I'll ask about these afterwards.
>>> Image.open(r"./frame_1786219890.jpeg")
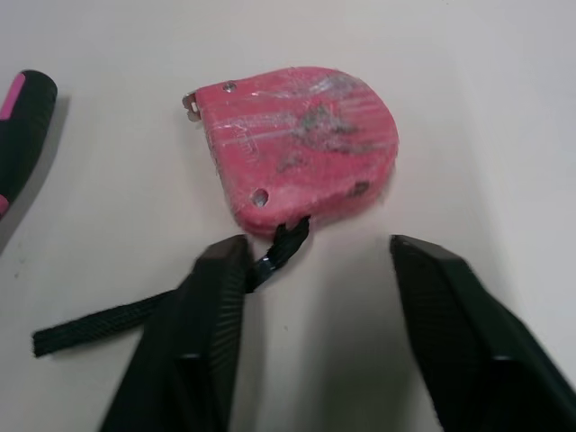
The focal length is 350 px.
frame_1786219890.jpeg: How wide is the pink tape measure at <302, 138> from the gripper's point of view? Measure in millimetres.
57 millimeters
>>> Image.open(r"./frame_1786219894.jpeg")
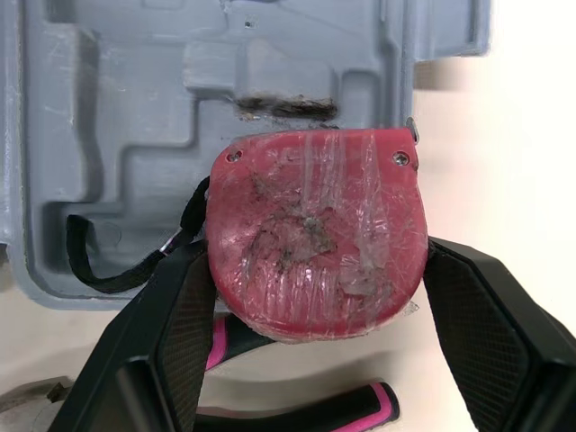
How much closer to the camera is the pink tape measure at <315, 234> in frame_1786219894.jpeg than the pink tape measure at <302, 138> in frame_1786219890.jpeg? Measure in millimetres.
23 millimeters
